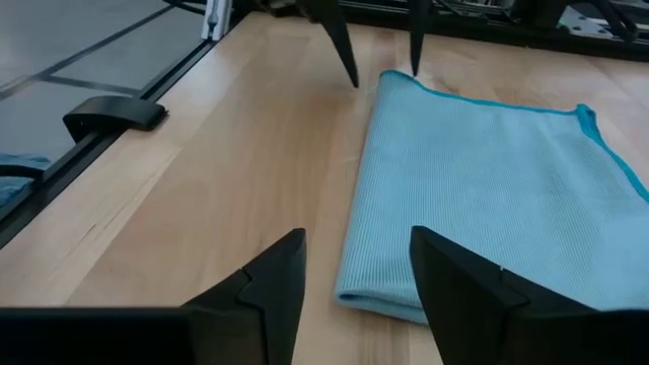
Of pixel (269, 68) and pixel (494, 156), the camera is closer to pixel (494, 156).
Pixel (356, 200) lies at roughly 18.8 centimeters from the camera.
The estimated depth of pixel (339, 116) from the camera is 25.2 centimeters.
Measured in 3D, the distance from pixel (494, 156) to pixel (321, 277) is 15.7 centimeters.
The range from the camera to pixel (193, 283) is 14.4 centimeters.
From the lens, pixel (321, 277) is about 15.1 centimeters away.
